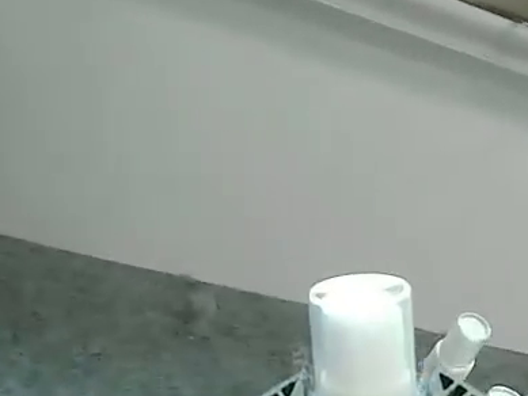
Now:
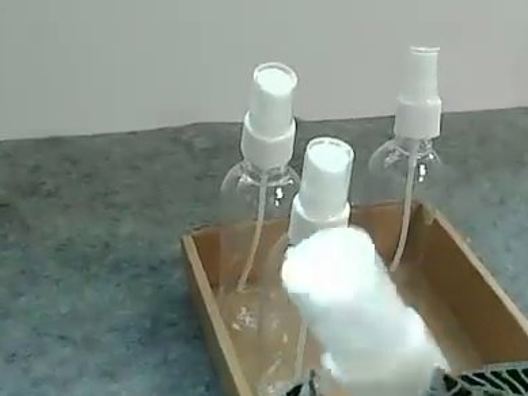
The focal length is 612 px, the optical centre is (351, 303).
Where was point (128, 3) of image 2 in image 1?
[353, 216]
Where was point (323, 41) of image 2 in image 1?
[494, 281]
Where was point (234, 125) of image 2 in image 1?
hidden
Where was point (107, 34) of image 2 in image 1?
[328, 233]
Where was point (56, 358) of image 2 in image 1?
out of view
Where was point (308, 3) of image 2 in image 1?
[491, 251]
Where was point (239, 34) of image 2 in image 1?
[427, 259]
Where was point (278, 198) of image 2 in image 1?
out of view
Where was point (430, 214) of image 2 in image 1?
out of view
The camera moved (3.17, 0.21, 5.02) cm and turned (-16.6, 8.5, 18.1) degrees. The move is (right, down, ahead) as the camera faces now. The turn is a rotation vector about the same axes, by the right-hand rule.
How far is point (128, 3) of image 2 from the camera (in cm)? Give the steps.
Match in image 1: (353, 216)
Lens distortion: small
With the camera's turn undone = (353, 216) rotated by (16.6, -8.5, -18.1) degrees = (198, 41)
Disparity in x = 198 - 128 = 70 px
Pixels from centre = 198 - 351 = -153 px
Depth = (focal length * move right - pixels from centre * move ahead) / disparity = (612 * 3.17 - (-153) * 5.02) / 70 = (1940.04 - (-768.06)) / 70 = 2708.1 / 70 = 38.7 cm
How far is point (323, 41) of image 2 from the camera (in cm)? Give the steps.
Match in image 1: (494, 281)
Lens distortion: small
With the camera's turn undone = (494, 281) rotated by (16.6, -8.5, -18.1) degrees = (364, 70)
Disparity in x = 364 - 323 = 41 px
Pixels from centre = 364 - 351 = 13 px
Depth = (focal length * move right - pixels from centre * move ahead) / disparity = (612 * 3.17 - 13 * 5.02) / 41 = (1940.04 - 65.26) / 41 = 1874.78 / 41 = 45.7 cm
